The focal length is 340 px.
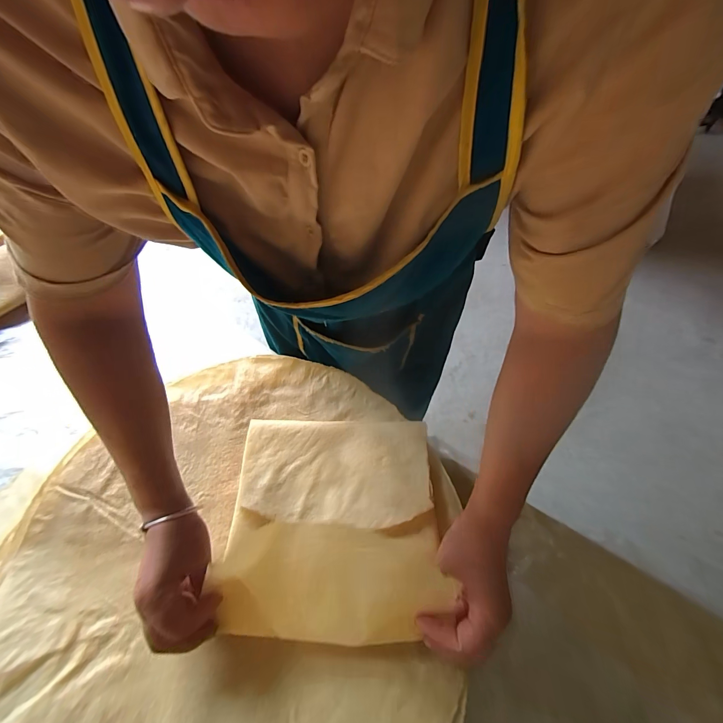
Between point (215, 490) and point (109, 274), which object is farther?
point (215, 490)

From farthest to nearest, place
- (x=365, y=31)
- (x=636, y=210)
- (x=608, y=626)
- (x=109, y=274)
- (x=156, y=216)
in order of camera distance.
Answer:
1. (x=608, y=626)
2. (x=109, y=274)
3. (x=156, y=216)
4. (x=636, y=210)
5. (x=365, y=31)

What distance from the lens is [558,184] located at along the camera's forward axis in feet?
0.667

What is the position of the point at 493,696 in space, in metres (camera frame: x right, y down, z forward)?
(0.140, 0.356, 0.364)

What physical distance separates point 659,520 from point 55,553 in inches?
63.52

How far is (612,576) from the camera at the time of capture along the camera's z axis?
41.9 cm

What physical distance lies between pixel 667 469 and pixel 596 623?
4.142 ft

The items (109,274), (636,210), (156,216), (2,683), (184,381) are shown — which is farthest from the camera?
(184,381)

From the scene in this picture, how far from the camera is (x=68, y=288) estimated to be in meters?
0.286

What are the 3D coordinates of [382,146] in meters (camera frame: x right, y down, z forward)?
(0.011, -0.112, 0.179)

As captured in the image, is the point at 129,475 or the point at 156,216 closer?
the point at 156,216

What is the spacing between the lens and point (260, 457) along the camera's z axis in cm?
46.8

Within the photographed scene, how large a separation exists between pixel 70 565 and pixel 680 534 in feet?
5.276

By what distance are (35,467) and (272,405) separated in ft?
1.120

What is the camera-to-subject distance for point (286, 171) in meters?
0.196

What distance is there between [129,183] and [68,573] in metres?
0.433

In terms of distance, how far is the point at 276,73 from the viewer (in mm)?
162

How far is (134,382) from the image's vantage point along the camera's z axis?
34.8cm

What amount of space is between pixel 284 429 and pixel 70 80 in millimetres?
393

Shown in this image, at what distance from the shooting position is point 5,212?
235 millimetres

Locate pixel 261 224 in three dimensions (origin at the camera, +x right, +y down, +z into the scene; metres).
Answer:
(-0.070, -0.096, 0.240)

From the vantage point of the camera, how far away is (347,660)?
0.353m

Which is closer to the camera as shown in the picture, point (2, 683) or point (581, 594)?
point (2, 683)
